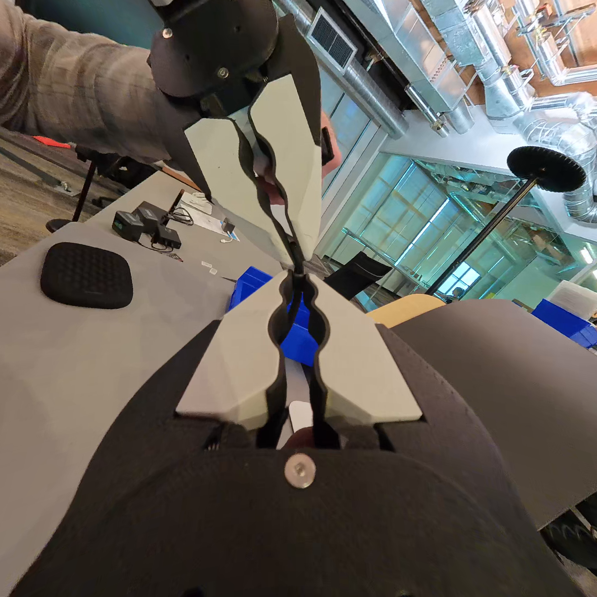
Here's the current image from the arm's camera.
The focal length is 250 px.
Tell me: the spot at pixel (78, 297) or the table located at (80, 355), which is nearer the camera? Answer in a sentence. -> Looking at the spot at pixel (78, 297) and the table located at (80, 355), the camera sits closer to the table located at (80, 355).
Depth-wise, the spot at pixel (469, 115) or the spot at pixel (431, 425): which comes first? Answer in a sentence. -> Of the spot at pixel (469, 115) and the spot at pixel (431, 425), the camera is closer to the spot at pixel (431, 425).
Which of the spot at pixel (385, 142) and the spot at pixel (144, 327) is the camera farther from? Answer in a sentence. -> Checking the spot at pixel (385, 142) against the spot at pixel (144, 327), the farther from the camera turns out to be the spot at pixel (385, 142).
